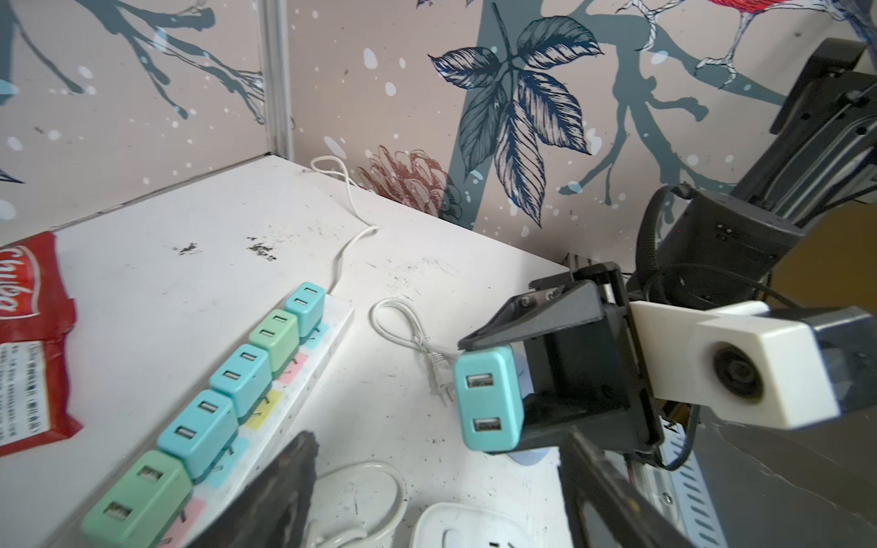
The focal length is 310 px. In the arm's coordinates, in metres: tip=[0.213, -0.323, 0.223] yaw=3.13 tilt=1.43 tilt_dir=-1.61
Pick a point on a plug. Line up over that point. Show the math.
Plug: pixel (242, 379)
Spot straight below the gripper: below the picture
Error right in the picture ≈ -0.123 m
Error up in the picture ≈ 0.101 m
Picture right, in the arm's axes = (cos(yaw), sin(yaw)) = (cos(3.13), sin(3.13)) = (-1.000, 0.012)
Picture up, in the arm's axes = (-sin(yaw), cos(yaw)) = (-0.012, -1.000)
Move = error right × picture right + error up × picture up = -0.123 × (-1.000, 0.012) + 0.101 × (-0.012, -1.000) = (0.122, -0.102) m
Target = tip + move = (0.213, -0.323) + (0.122, -0.102) = (0.335, -0.425) m
Length of the move = √(0.122² + (-0.102)²) = 0.159 m
Lined up before the move (within 0.02 m)? 0.159 ≥ 0.02, so no
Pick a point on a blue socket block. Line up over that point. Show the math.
Blue socket block: pixel (485, 375)
Spot straight below the gripper: below the picture
Error right in the picture ≈ 0.028 m
Error up in the picture ≈ 0.041 m
Picture right, in the arm's axes = (cos(yaw), sin(yaw)) = (cos(3.13), sin(3.13)) = (-1.000, 0.012)
Picture up, in the arm's axes = (-sin(yaw), cos(yaw)) = (-0.012, -1.000)
Move = error right × picture right + error up × picture up = 0.028 × (-1.000, 0.012) + 0.041 × (-0.012, -1.000) = (-0.028, -0.041) m
Target = tip + move = (0.213, -0.323) + (-0.028, -0.041) = (0.185, -0.364) m
Length of the move = √((-0.028)² + (-0.041)²) = 0.050 m
Lined up before the move (within 0.02 m)? 0.050 ≥ 0.02, so no
